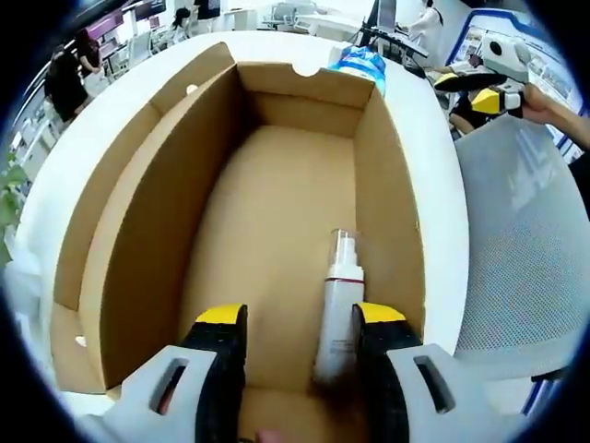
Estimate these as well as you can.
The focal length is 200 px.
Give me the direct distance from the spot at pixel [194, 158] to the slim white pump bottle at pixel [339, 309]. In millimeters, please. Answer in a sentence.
Measured in 3D, the distance from the spot at pixel [194, 158] to the slim white pump bottle at pixel [339, 309] is 159 mm.

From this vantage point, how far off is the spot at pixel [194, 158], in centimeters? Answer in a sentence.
The z-distance from the camera to the spot at pixel [194, 158] is 13.5 cm.

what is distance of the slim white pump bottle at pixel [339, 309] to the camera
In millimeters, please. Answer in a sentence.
Relative to the camera, the slim white pump bottle at pixel [339, 309] sits at a depth of 122 mm.

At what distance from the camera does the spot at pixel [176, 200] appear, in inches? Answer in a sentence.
The spot at pixel [176, 200] has a depth from the camera of 4.8 in.

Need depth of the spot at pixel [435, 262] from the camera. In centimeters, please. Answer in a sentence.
Seen from the camera, the spot at pixel [435, 262] lies at a depth of 17.8 cm.

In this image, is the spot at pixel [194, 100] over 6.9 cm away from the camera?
yep

